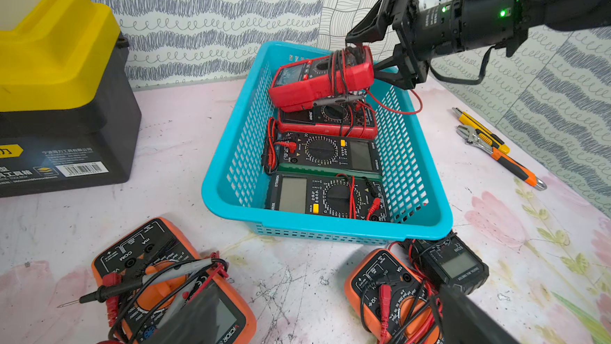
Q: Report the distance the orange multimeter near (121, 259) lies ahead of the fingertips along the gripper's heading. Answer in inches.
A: 4.4
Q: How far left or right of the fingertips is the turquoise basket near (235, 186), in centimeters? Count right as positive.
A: -10.8
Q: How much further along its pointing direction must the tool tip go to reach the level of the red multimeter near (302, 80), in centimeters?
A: 32.4
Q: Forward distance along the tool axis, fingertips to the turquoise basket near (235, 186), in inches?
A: 6.7
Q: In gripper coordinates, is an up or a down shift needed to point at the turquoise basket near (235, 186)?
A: down
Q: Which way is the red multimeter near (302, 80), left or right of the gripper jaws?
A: left
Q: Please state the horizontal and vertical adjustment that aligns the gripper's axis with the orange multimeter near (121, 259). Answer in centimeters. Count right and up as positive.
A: [-21.1, -9.6]
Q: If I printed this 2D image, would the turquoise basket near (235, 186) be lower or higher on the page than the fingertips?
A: higher
